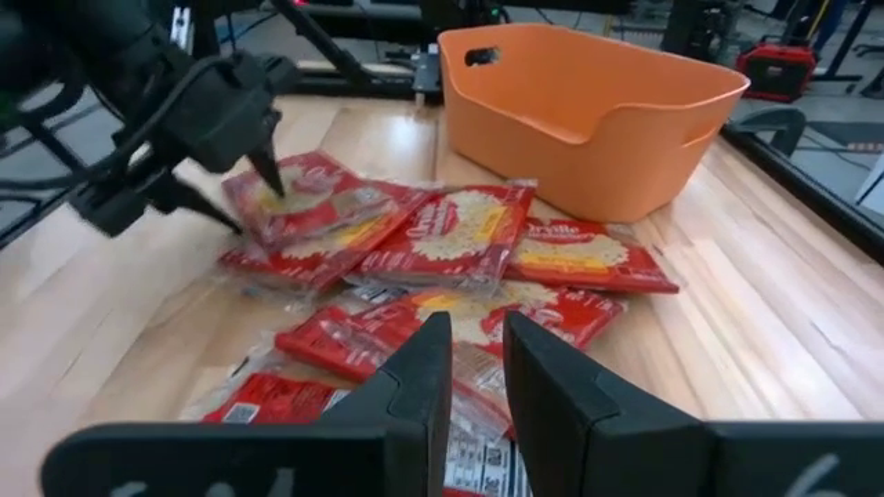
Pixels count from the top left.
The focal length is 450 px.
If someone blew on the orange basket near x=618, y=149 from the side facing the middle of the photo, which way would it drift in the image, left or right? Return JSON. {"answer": "right"}
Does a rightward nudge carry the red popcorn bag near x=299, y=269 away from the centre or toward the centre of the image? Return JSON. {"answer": "toward the centre"}
